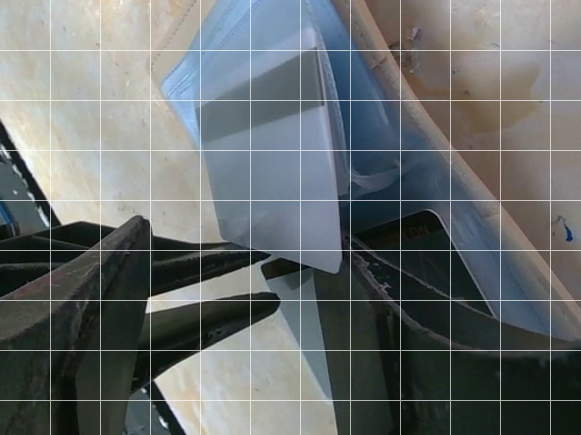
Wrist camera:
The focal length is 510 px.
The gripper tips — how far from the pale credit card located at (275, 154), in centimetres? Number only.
2.9
